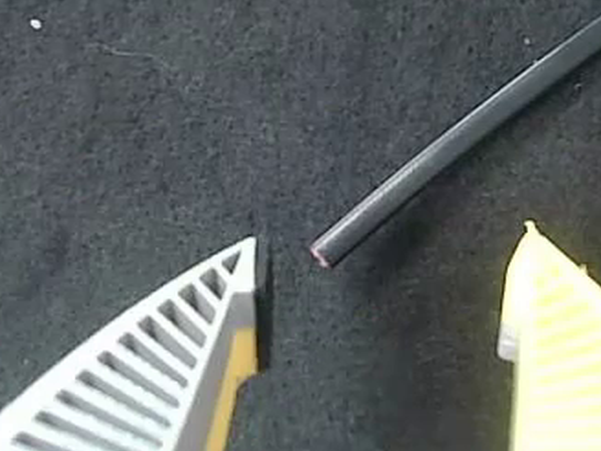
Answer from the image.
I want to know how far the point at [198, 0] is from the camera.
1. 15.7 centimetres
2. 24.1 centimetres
1. 15.7 centimetres
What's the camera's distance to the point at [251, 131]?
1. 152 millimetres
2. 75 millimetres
1. 152 millimetres
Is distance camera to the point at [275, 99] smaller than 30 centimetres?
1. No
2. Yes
2. Yes
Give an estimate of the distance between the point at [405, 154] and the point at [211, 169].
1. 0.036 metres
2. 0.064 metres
1. 0.036 metres
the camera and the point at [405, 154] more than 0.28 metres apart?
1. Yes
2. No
2. No
